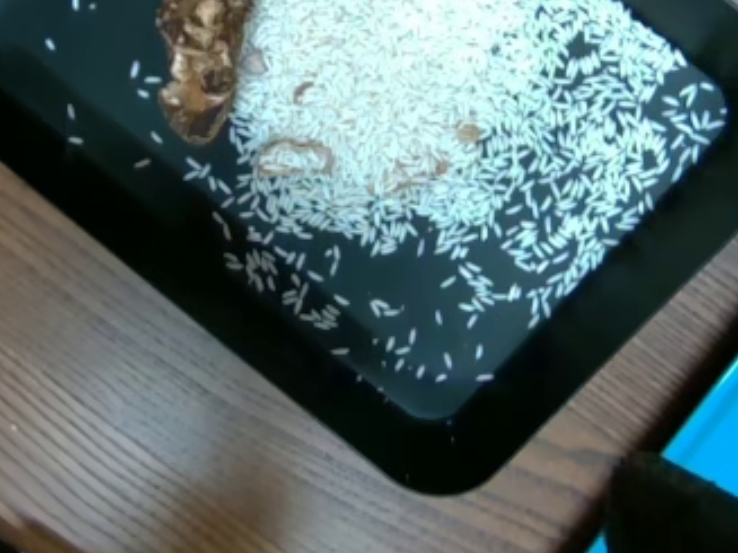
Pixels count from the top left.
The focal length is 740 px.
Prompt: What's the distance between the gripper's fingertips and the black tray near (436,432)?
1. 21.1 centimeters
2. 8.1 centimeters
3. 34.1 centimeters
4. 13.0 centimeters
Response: 1

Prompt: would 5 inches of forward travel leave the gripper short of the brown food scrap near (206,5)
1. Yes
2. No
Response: 1

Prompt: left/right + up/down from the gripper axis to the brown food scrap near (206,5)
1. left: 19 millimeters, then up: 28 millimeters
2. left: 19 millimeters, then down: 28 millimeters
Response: 1

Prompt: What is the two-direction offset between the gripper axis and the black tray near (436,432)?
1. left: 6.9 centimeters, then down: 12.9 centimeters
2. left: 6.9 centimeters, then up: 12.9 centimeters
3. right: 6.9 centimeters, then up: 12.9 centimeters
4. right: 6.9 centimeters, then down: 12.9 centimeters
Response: 4

